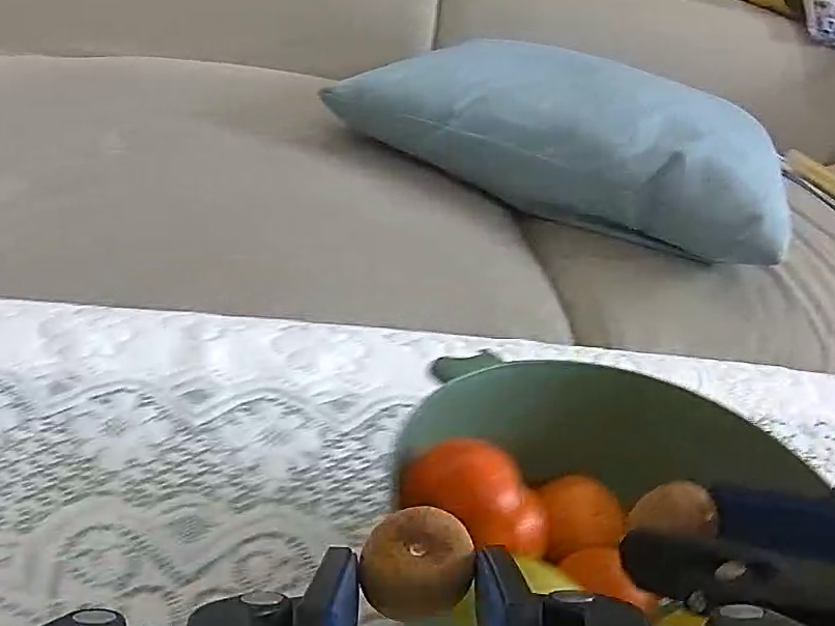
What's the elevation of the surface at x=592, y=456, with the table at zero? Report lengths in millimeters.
It's 44 mm up.
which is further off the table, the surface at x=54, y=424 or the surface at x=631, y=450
The surface at x=631, y=450 is higher.
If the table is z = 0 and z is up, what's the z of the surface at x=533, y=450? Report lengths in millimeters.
It's 47 mm up.
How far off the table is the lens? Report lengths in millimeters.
It's 246 mm up.
